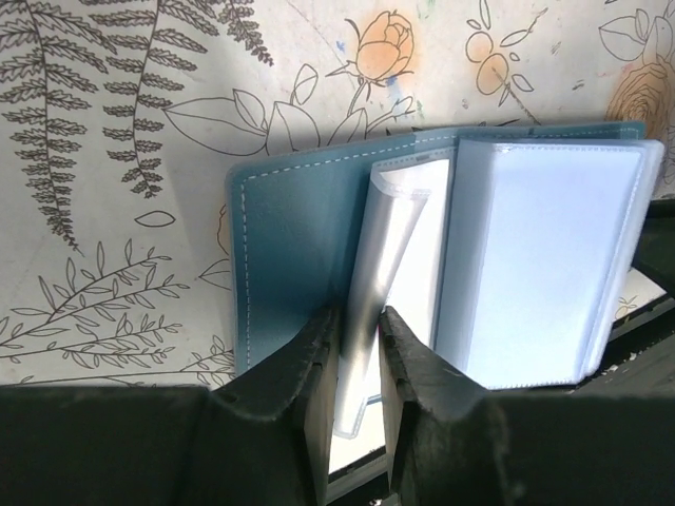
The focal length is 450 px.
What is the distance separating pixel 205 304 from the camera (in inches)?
5.34

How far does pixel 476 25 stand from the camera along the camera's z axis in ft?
0.433

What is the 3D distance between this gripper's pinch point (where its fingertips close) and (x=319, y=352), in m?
0.049

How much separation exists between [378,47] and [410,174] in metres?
0.038

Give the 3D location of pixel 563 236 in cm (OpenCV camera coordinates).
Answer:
(7.6, -0.6, 14.9)

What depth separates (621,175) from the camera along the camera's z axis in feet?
0.464

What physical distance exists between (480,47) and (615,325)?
17.5cm

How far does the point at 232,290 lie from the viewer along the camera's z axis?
13.7 centimetres

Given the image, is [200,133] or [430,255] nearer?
[200,133]

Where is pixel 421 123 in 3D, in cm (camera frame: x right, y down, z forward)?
(2.6, -4.0, 13.9)

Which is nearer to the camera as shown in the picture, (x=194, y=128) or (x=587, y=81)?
(x=194, y=128)

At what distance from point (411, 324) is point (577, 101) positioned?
10.0 centimetres

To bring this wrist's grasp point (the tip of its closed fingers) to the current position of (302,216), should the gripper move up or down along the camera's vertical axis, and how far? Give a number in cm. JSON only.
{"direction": "up", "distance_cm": 3.1}

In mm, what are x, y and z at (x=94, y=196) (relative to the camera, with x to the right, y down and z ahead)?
(-59, -14, 113)

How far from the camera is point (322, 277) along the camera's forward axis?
5.75 inches

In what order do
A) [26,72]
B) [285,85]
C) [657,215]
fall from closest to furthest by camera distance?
[26,72] < [285,85] < [657,215]

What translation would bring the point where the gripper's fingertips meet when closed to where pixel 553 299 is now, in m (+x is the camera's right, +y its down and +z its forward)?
(0.072, -0.003, 0.010)

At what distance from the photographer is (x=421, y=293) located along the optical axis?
0.528ft

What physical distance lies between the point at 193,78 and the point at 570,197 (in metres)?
0.117

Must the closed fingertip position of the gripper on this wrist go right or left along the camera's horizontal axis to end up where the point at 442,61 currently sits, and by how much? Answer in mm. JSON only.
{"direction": "right", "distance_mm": 25}

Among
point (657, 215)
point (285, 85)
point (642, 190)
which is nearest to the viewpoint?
point (285, 85)

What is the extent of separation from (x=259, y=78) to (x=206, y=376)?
0.300ft

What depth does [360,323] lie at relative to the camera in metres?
0.147

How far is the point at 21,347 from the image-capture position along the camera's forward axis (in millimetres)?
121

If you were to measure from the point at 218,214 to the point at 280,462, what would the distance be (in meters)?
0.085

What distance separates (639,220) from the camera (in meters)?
0.151
